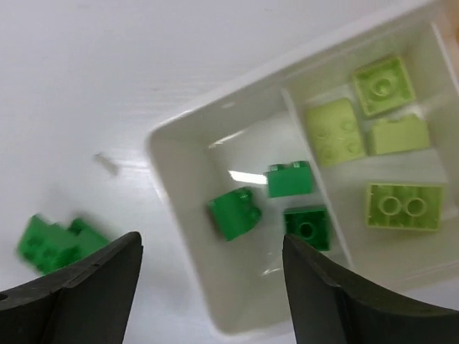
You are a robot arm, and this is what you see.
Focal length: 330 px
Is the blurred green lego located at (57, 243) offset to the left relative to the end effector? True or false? true
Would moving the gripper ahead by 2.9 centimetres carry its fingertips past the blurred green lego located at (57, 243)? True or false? false
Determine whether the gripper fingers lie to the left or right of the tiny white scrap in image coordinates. right
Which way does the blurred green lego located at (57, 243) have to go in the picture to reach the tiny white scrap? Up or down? up
